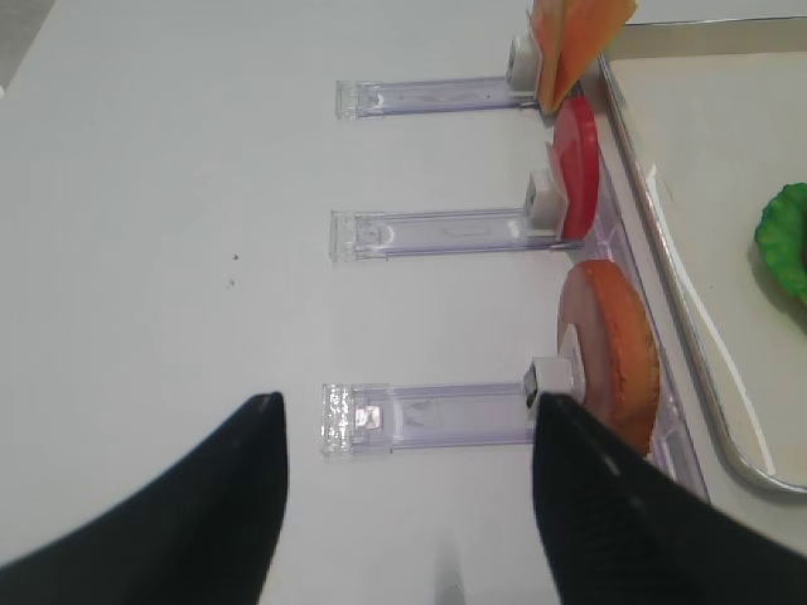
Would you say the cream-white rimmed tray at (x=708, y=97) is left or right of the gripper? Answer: right
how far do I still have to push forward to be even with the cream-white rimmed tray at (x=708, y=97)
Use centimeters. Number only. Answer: 38.0
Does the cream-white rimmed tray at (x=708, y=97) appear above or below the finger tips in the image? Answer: above
